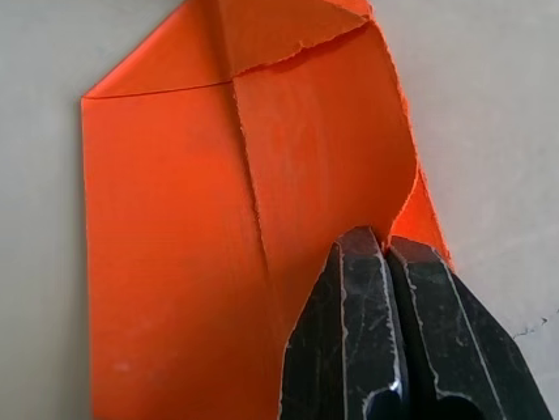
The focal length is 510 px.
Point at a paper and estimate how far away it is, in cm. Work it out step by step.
Position in the image: (247, 138)
Edges: (86, 214), (410, 124)
Apparent size = √((410 - 86)² + (214 - 124)²) = 336 px
True size ≈ 7.3 cm
Depth = focal length · true size / apparent size = 510 · 7.3 / 336 = 11.1 cm
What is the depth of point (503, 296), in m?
0.102
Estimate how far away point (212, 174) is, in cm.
11.3
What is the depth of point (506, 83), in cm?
12.2
